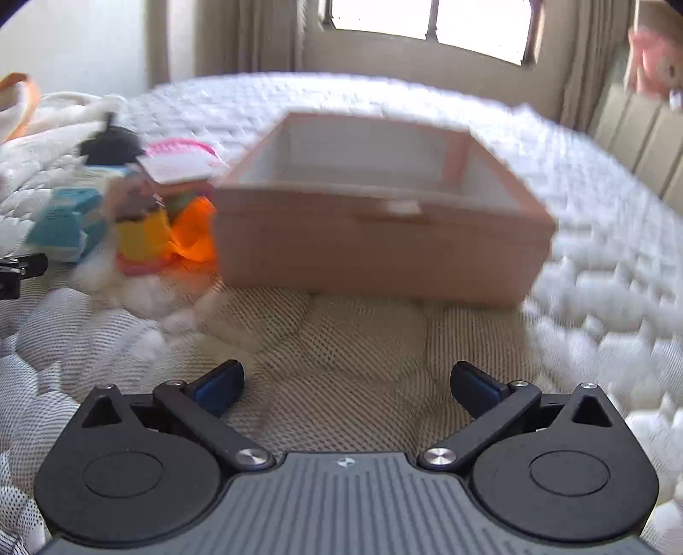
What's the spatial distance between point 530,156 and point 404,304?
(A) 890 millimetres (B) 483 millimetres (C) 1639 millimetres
B

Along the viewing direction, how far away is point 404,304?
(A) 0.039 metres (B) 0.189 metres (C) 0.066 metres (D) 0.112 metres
B

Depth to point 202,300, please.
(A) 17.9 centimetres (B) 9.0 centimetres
A

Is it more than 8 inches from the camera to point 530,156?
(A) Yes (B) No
A

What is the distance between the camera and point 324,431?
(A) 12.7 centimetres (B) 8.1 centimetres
A

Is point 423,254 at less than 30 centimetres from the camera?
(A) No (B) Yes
B

